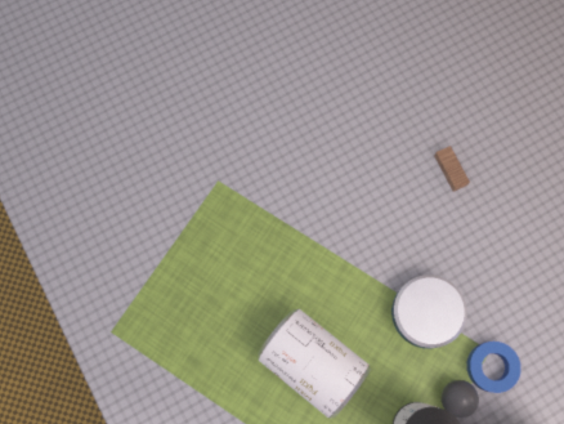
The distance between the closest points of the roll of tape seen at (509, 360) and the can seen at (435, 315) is 27 millimetres.
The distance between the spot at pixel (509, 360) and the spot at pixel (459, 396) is 80 millimetres.
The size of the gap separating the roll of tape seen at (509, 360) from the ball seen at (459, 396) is 6 millimetres.
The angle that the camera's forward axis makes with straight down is 16°.
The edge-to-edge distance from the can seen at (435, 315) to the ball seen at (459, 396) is 41 millimetres.
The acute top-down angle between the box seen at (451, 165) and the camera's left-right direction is 66°.
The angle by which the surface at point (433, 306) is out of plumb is 90°.
